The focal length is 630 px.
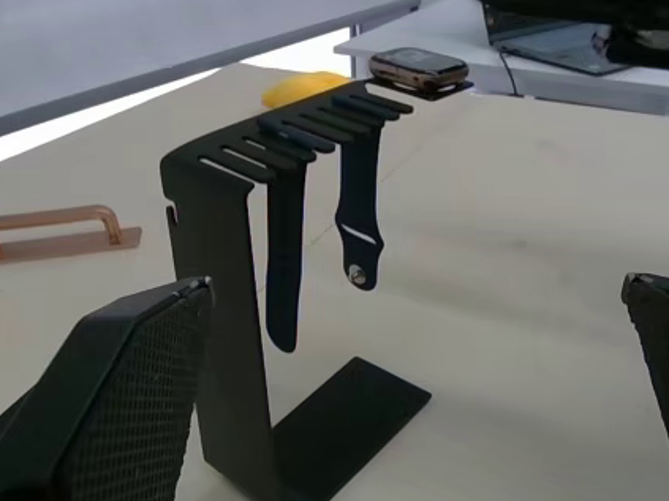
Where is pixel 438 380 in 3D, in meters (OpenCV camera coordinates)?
(0.060, 0.076, 0.363)

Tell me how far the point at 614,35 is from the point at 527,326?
210mm

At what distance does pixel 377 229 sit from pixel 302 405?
0.392ft

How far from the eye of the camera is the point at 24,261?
49.6 cm

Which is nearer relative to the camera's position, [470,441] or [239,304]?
[239,304]

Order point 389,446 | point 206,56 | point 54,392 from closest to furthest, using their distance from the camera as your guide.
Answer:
point 54,392
point 389,446
point 206,56

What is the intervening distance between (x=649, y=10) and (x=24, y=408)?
233 mm

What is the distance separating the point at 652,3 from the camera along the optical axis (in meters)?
0.214

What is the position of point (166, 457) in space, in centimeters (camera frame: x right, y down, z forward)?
(-2.2, 2.7, 8.1)

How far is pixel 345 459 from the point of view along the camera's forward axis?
1.025 ft

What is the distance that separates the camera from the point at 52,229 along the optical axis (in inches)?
20.80

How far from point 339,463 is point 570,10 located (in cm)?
23.0

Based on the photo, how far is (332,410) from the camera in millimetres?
342

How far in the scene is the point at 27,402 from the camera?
65 millimetres

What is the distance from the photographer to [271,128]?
213 millimetres

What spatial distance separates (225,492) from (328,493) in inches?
1.99

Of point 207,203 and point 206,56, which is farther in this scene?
point 206,56

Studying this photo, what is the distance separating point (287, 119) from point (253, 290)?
0.198ft

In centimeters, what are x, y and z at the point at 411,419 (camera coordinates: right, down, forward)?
(4.1, 9.2, 33.7)

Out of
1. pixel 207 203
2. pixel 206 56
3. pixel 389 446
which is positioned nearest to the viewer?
pixel 207 203

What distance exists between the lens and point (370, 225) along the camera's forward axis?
0.281m

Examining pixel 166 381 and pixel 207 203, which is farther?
pixel 207 203

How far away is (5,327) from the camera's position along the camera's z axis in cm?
42.9
